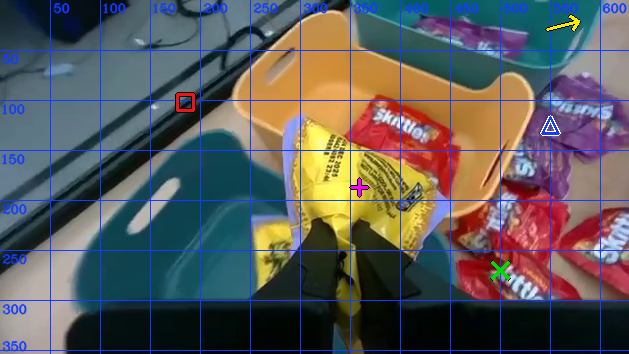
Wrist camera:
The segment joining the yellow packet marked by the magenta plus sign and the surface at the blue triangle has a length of 11.2 in.
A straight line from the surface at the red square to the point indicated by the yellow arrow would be 15.1 in long.
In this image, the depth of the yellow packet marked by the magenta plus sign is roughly 4.2 in.
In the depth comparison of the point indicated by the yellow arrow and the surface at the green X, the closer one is the surface at the green X.
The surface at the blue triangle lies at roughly 11.6 in from the camera.
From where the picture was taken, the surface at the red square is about 13.2 in away.
